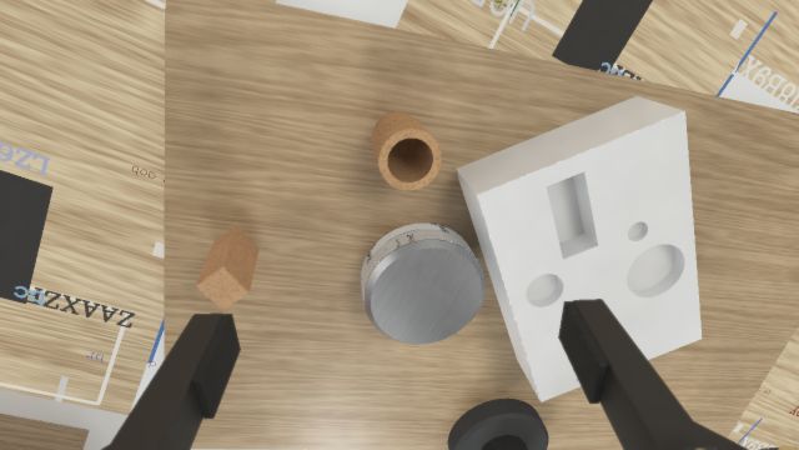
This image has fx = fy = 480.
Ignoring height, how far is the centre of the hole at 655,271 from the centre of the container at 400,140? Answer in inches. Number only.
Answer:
7.6
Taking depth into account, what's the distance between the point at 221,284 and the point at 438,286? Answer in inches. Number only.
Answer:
5.4
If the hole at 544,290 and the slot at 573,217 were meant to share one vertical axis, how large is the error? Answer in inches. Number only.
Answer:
2.1
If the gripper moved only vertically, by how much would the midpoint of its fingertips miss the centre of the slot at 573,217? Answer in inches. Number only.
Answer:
5.6
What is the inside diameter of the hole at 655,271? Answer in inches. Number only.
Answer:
1.7
